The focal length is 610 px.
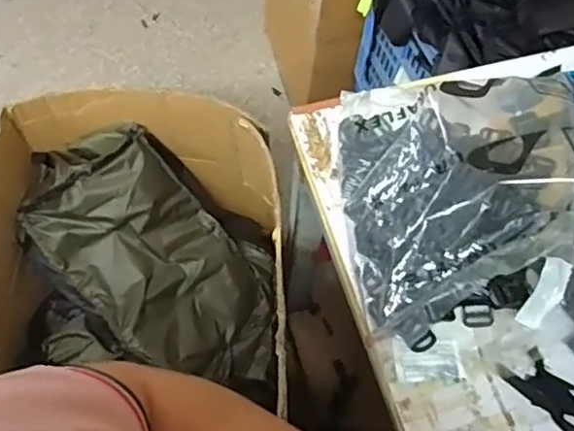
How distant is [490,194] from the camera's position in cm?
52.7

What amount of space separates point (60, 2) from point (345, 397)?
1.31m

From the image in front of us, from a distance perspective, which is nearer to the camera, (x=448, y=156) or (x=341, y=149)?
(x=448, y=156)

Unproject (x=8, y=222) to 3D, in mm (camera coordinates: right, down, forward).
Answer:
(-456, 12, 973)

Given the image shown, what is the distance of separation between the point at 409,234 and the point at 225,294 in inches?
25.17

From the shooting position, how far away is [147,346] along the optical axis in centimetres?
105.6

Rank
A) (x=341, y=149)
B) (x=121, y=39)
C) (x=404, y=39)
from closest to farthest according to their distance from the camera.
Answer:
(x=341, y=149), (x=404, y=39), (x=121, y=39)

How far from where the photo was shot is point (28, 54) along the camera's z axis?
1572mm

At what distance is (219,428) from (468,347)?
0.27 meters

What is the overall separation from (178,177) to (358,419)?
54.4 cm

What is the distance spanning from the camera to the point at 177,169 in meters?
1.16

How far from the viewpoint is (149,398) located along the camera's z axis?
0.39 m

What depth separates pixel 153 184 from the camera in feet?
3.42

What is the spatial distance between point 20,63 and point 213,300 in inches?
35.67

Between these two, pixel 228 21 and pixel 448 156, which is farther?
pixel 228 21

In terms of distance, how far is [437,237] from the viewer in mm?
540

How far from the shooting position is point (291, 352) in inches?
45.23

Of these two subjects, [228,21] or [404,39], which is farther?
[228,21]

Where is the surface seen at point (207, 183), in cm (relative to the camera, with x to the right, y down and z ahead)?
(-15.3, -6.1, 115.3)

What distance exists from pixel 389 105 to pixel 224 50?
1063 mm

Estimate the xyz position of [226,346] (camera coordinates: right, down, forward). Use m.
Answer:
(-0.115, 0.246, 1.152)

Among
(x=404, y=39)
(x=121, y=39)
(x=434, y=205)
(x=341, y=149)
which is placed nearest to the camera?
(x=434, y=205)

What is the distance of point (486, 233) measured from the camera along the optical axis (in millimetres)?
535
